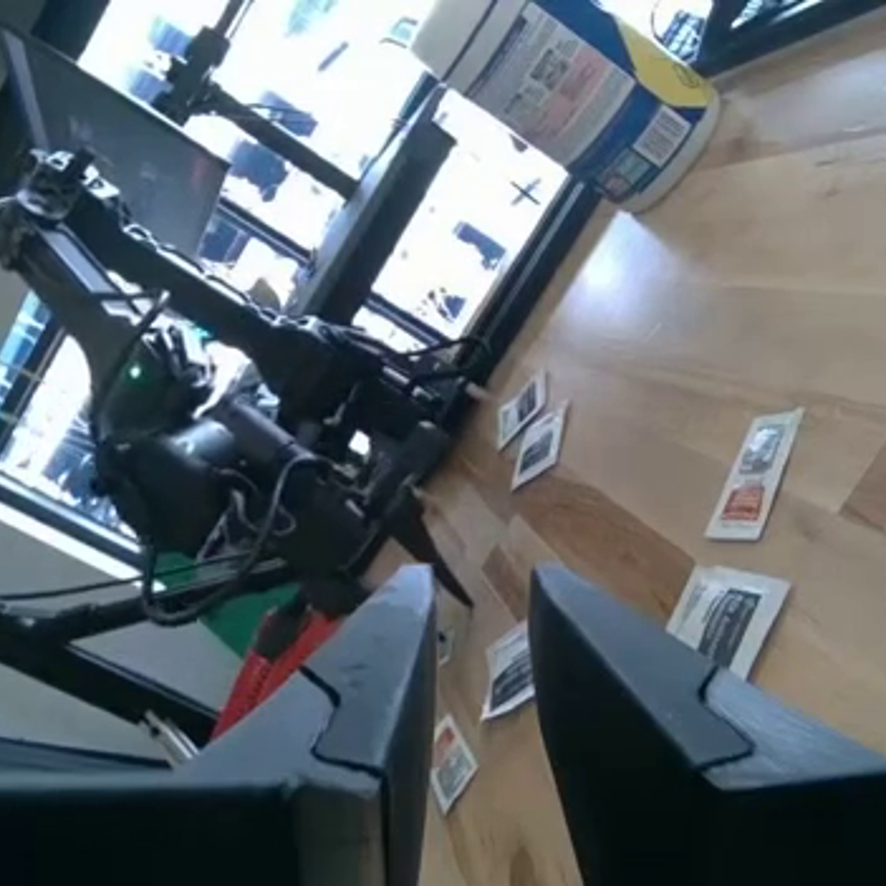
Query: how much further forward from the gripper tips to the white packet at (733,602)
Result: For the fingertips to be even with the white packet at (733,602), the arm must advance 0.183 meters.
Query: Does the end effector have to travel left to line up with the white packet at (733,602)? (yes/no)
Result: no
